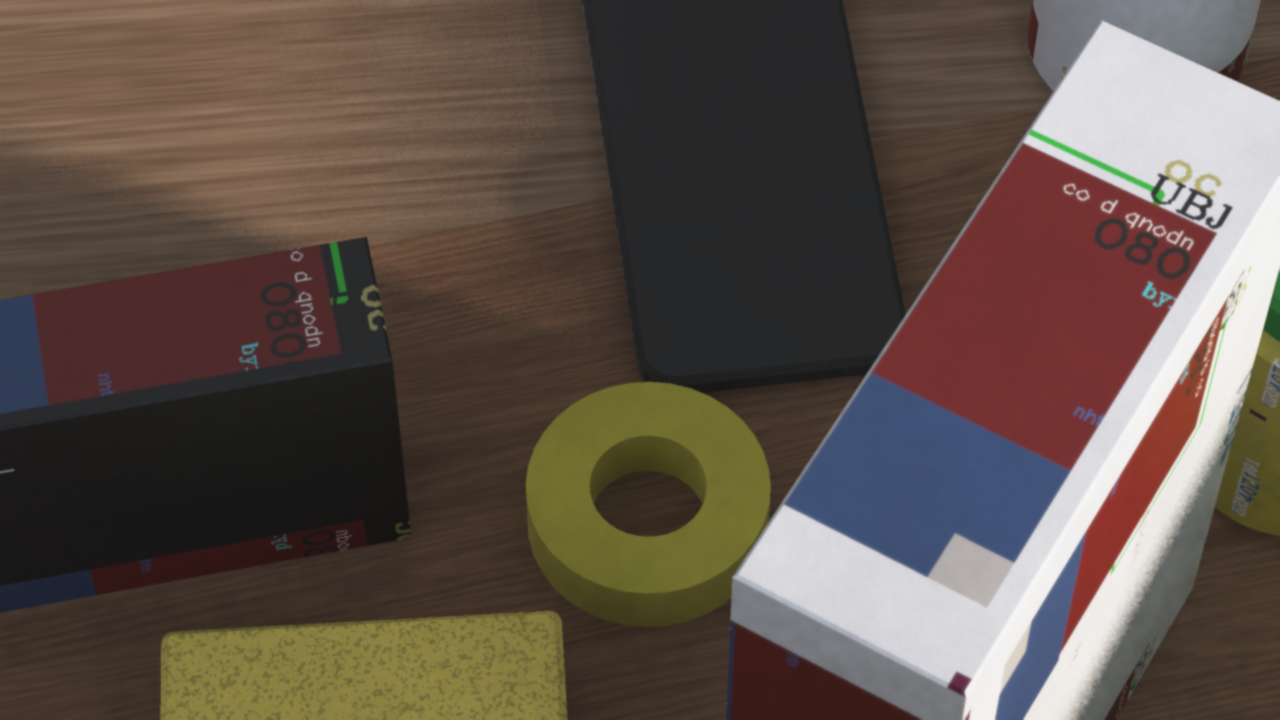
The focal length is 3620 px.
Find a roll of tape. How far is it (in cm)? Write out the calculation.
Location: (632, 444)
Edge pixels: (648, 382), (648, 626)
Size in the image = 626 − 382 = 244 px
Real size ≈ 7.0 cm
Distance = focal length × real size / size in the image = 3620 × 7.0 / 244 = 103.9 cm
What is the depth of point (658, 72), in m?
1.08
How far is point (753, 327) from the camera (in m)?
1.03
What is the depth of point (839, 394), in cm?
102.6
